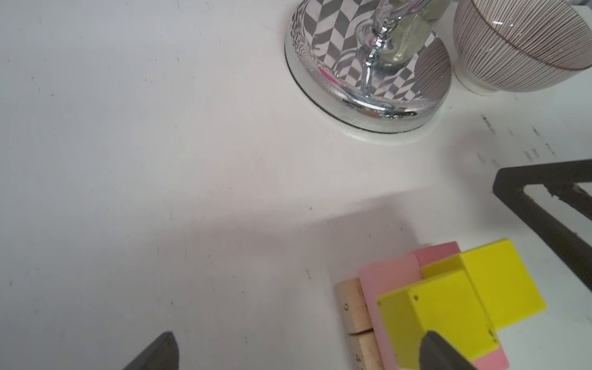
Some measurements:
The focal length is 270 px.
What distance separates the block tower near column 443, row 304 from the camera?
10.8 centimeters.
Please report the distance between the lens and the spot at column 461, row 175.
22.2 centimeters.
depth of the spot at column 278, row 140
20.3 centimeters.
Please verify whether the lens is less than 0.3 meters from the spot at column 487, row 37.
Yes.
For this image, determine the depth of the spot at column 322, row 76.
21.9 centimeters.
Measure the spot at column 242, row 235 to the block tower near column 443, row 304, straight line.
10.8 centimeters.
